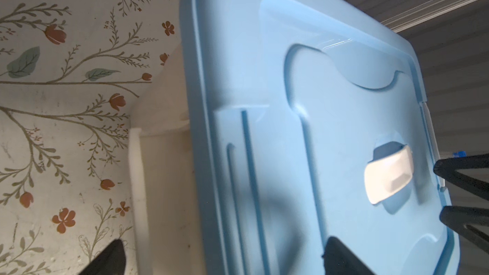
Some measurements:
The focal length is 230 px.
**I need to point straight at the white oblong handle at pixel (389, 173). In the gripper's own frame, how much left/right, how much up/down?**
right 12.2 cm, down 2.2 cm

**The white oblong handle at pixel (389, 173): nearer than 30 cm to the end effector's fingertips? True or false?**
true

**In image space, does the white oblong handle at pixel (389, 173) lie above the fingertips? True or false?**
true

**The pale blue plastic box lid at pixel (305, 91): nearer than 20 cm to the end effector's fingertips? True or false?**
true

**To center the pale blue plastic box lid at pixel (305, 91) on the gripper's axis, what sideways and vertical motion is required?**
right 4.3 cm, up 4.6 cm

